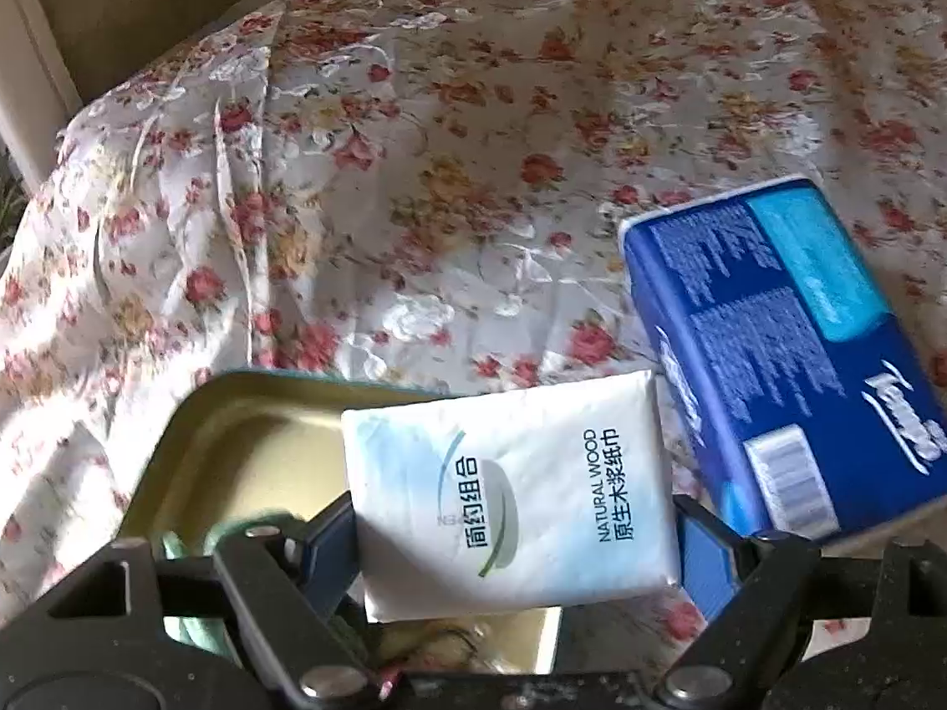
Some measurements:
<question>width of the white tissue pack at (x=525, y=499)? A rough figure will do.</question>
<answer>Approximately 4 centimeters.</answer>
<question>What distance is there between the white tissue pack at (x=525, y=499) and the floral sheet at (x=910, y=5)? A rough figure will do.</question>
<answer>Approximately 58 centimeters.</answer>
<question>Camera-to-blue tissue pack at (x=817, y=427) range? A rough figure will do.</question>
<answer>Approximately 20 centimeters.</answer>
